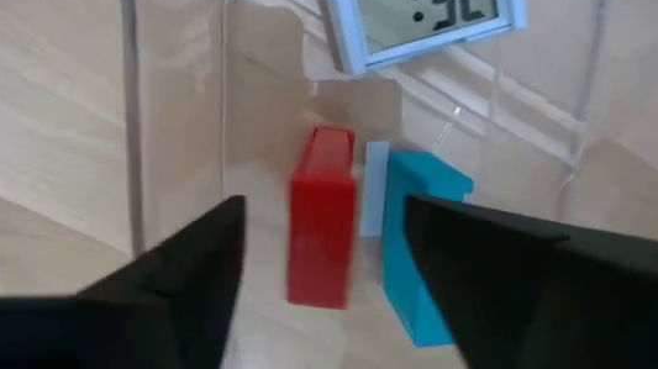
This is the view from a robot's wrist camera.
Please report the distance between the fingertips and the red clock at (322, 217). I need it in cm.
About 0.8cm from the red clock at (322, 217).
